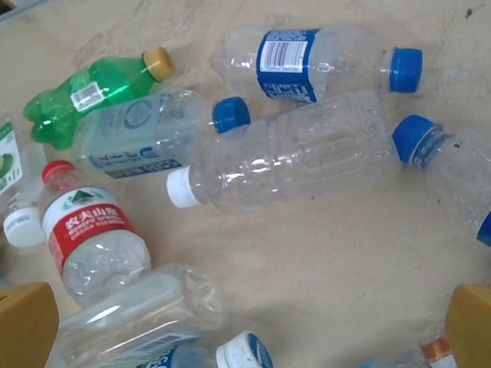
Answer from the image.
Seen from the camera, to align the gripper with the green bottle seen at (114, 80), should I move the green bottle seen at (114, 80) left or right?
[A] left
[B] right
[B]
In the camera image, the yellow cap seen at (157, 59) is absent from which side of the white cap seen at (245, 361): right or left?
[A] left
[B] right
[B]
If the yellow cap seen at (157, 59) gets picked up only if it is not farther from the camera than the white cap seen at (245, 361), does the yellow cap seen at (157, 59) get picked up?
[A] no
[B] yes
[A]
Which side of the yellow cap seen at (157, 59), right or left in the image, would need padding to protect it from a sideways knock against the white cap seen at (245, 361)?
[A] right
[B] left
[A]
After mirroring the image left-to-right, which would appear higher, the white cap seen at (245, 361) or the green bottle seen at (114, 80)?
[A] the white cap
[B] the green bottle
[B]
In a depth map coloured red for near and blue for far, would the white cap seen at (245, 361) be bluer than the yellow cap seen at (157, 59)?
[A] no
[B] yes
[A]
